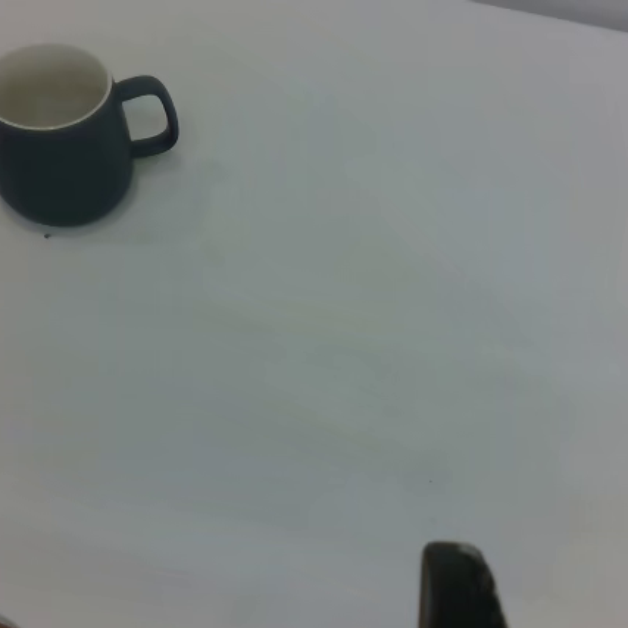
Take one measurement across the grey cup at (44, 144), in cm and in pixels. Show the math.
True size ≈ 10.7 cm
Edge pixels: (0, 193), (111, 73)
Apparent size = √((111 − 0)² + (193 − 73)²) = 163 px
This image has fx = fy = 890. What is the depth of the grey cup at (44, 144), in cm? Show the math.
Distance from the camera = focal length × true size / apparent size = 890 × 10.7 / 163 = 58.4 cm
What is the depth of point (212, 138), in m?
0.642
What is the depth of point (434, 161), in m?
0.638
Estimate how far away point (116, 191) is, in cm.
59.5
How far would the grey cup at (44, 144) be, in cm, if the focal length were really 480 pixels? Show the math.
Distance from the camera = focal length × true size / apparent size = 480 × 10.7 / 163 = 31.5 cm
